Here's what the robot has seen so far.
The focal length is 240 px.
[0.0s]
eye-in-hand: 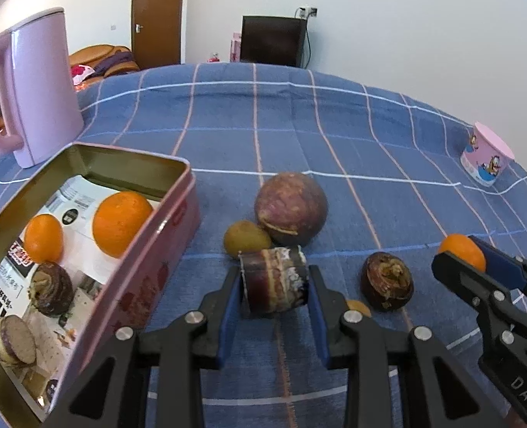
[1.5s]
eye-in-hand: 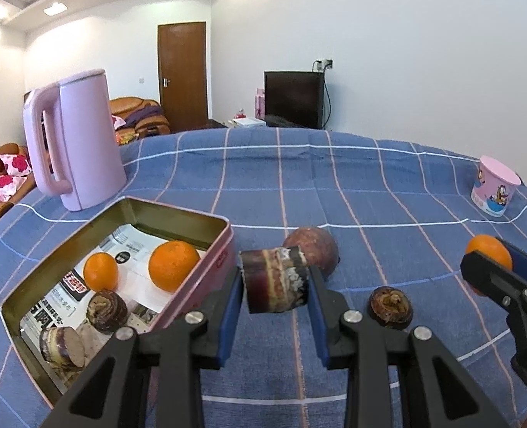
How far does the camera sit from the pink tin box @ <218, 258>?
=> 0.173 m.
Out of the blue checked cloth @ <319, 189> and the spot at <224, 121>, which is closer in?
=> The blue checked cloth @ <319, 189>.
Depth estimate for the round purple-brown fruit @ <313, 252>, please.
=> 0.173 m.
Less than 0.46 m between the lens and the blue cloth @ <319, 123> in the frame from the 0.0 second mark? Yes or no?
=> Yes.
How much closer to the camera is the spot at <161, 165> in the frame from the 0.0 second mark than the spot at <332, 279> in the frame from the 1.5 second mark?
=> 0.045 m.
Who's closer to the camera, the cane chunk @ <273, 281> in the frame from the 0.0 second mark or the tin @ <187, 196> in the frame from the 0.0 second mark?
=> The cane chunk.
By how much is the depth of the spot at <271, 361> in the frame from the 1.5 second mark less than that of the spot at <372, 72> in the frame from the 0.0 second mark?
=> 0.906 m.
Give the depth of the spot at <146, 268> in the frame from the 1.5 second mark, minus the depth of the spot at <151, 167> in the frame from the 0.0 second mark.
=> 0.049 m.
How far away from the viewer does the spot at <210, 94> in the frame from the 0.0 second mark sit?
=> 0.294 m.
